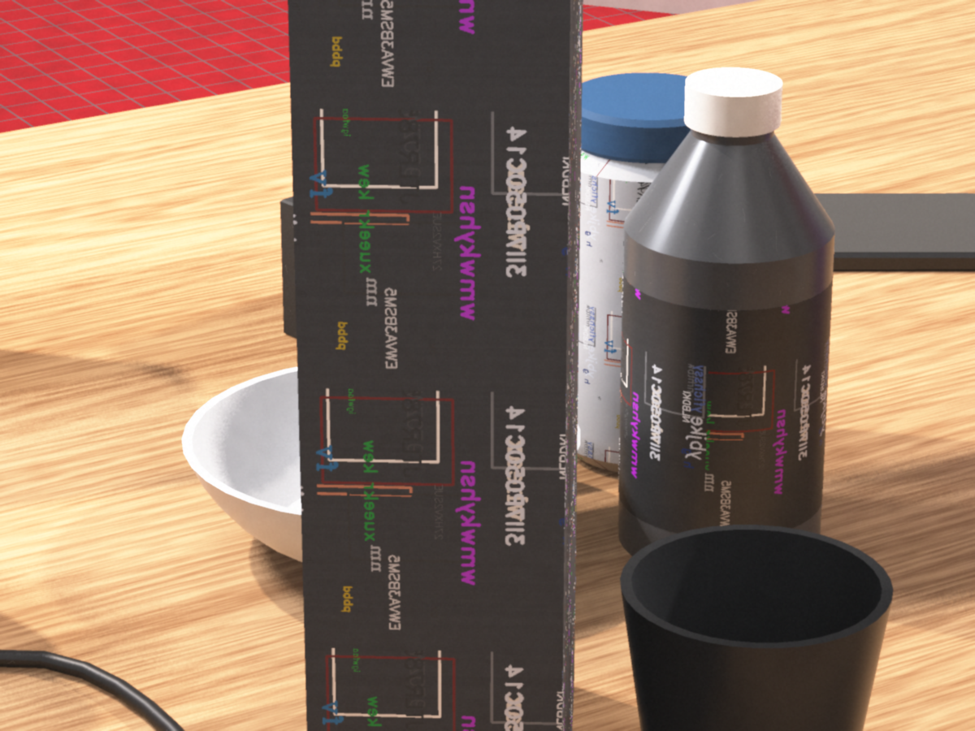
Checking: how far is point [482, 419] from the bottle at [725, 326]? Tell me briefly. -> Around 28.5 centimeters, point to point.
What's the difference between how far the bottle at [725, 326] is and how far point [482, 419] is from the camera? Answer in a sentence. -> That's about 27.4 centimeters.
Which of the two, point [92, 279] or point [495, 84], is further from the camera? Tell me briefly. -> Point [92, 279], by depth.
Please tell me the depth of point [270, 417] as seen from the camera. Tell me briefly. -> About 102.1 centimeters from the camera.
